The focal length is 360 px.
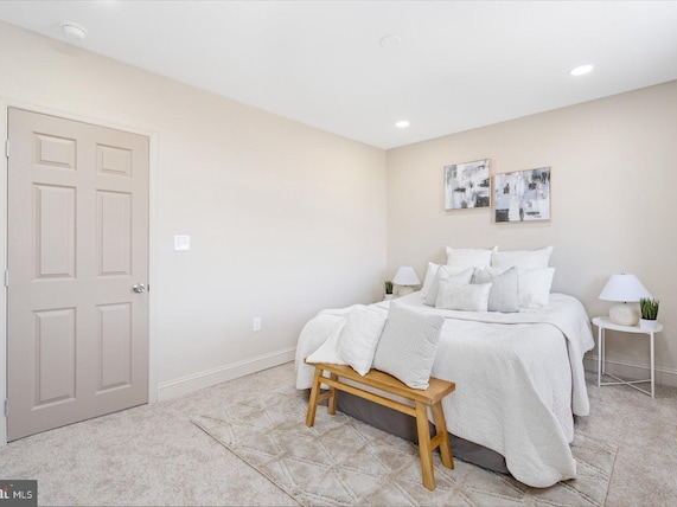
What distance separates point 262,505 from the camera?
65.2 inches

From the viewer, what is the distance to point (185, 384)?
9.70ft

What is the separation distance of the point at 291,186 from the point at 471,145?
212 centimetres

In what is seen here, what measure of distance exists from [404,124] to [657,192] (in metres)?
2.34

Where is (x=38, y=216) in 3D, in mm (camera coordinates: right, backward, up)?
(-1914, -2279, 238)

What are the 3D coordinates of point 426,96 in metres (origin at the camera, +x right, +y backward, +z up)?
(0.79, -3.26, 1.41)

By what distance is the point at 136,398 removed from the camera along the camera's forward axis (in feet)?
8.85

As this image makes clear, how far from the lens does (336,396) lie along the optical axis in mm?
2564

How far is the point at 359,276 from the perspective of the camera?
464 cm

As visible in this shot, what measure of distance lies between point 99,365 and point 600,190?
4.40 metres

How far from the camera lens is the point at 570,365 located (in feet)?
7.55

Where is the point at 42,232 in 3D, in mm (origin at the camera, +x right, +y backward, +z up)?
(-1901, -2291, 133)

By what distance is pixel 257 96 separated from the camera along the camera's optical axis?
3220 mm

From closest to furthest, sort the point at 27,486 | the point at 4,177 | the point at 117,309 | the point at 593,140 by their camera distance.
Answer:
the point at 27,486 < the point at 4,177 < the point at 117,309 < the point at 593,140

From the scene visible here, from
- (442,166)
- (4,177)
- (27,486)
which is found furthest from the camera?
(442,166)

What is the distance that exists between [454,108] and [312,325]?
2491 millimetres

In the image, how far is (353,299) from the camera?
4561mm

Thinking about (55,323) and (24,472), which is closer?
(24,472)

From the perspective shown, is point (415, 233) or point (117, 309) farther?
point (415, 233)

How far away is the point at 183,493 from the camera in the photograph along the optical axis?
1.74 metres

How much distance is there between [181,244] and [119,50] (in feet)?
4.69

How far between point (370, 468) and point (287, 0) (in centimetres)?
259

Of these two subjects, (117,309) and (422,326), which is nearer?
(422,326)
